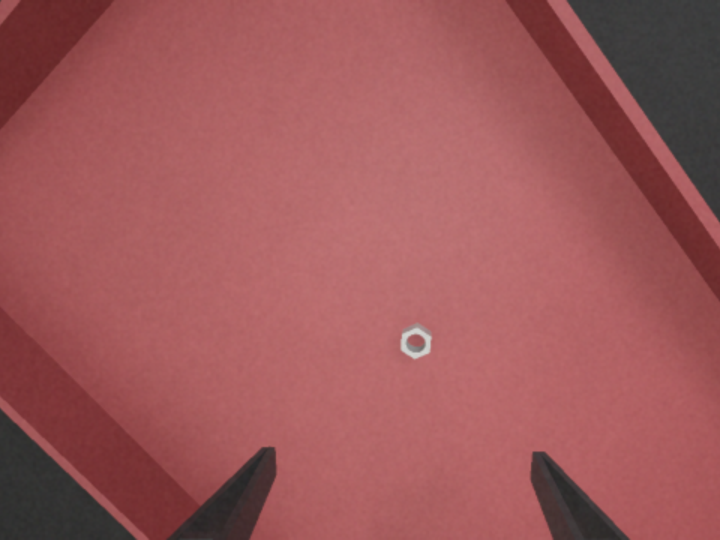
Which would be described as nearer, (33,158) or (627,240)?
(627,240)

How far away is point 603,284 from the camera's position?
12.9 centimetres

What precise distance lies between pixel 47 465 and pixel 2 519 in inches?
1.47

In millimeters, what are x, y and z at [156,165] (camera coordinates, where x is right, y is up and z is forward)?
(-65, 34, 146)

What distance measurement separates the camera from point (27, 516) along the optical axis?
0.194 meters

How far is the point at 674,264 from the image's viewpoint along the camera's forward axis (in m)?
0.124

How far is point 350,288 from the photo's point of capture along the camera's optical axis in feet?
0.473

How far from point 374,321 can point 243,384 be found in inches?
2.13

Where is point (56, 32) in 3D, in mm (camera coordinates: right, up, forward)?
(-87, 69, 134)

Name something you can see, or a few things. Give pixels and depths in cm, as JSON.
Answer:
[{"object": "nut", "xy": [411, 348], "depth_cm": 14.2}, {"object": "tray", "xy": [341, 210], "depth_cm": 13.9}]

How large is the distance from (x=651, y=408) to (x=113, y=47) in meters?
0.210

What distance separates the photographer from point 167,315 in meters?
0.158

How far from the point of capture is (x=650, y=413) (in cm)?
13.5

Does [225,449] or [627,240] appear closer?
[627,240]

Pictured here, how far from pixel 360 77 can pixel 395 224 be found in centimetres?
4.5

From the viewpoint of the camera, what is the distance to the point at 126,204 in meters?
0.151

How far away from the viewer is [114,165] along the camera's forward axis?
14.9cm
